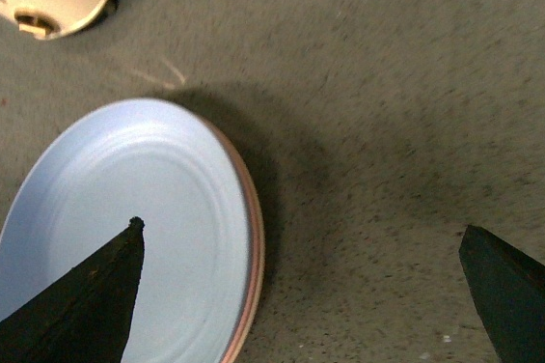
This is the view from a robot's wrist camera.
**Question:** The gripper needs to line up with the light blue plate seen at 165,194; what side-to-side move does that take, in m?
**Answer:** left: 0.083

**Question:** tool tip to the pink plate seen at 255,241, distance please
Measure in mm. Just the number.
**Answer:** 132

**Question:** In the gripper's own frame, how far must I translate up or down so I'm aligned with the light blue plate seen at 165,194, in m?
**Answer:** down: 0.100

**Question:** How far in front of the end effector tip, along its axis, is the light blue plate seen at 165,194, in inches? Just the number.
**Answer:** 6.0

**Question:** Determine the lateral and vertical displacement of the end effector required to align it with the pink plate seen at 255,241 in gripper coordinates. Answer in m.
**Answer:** left: 0.015, down: 0.091

